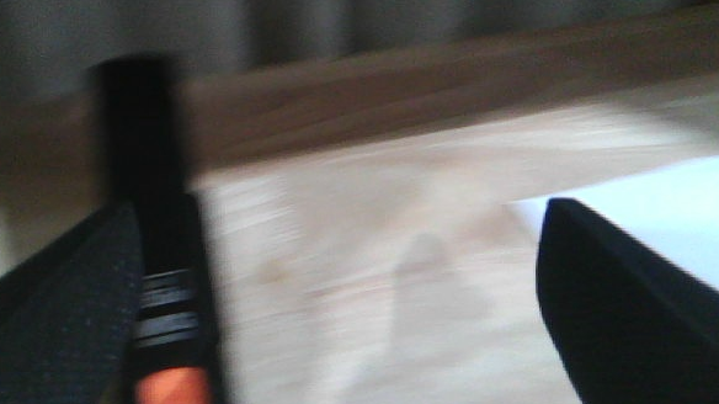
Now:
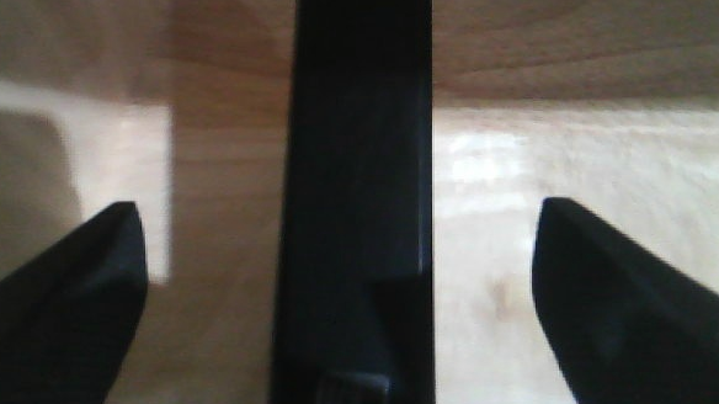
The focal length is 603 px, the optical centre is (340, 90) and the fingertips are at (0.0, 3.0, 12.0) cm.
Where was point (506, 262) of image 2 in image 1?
[272, 251]
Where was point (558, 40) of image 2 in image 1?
[284, 119]
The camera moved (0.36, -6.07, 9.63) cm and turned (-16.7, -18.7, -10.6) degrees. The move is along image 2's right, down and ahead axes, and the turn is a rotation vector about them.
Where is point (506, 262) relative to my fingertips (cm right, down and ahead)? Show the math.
In image 1: (272, 251)
Lens distortion: small
Without the rotation = (272, 251) rotated by (16.7, 18.7, 10.6) degrees = (458, 75)
Disparity in y = 75 - 262 = -187 px
Pixels from centre = 75 - 90 = -15 px
Depth = (focal length · move down - pixels from centre · move ahead) / disparity = (603 · (-6.07) - (-15) · 9.63) / (-187) = (-3660.21 - (-144.45)) / (-187) = -3515.76 / (-187) = 18.8 cm
Right of the camera = (x - centre x) · depth / focal length = (506 - 340) · 18.8 / 603 = 5.2 cm
Down from the camera = (y - centre y) · depth / focal length = (262 - 90) · 18.8 / 603 = 5.4 cm
Offset = (right, down, depth) - fingertips = (5.2, 5.4, 18.8) - (0.0, 3.0, 12.0) = (5.2, 2.4, 6.8) cm
If I closed now, would that point be between the fingertips? no
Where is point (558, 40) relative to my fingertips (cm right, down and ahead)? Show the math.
In image 1: (284, 119)
Lens distortion: small
Without the rotation = (284, 119) rotated by (16.7, 18.7, 10.6) degrees = (498, -54)
Disparity in y = -54 - 40 = -94 px
Pixels from centre = -54 - 90 = -144 px
Depth = (focal length · move down - pixels from centre · move ahead) / disparity = (603 · (-6.07) - (-144) · 9.63) / (-94) = (-3660.21 - (-1386.72)) / (-94) = -2273.49 / (-94) = 24.2 cm
Right of the camera = (x - centre x) · depth / focal length = (558 - 340) · 24.2 / 603 = 8.7 cm
Down from the camera = (y - centre y) · depth / focal length = (40 - 90) · 24.2 / 603 = -2.0 cm
Offset = (right, down, depth) - fingertips = (8.7, -2.0, 24.2) - (0.0, 3.0, 12.0) = (8.7, -5.0, 12.2) cm
If I closed now, would that point be between the fingertips? no
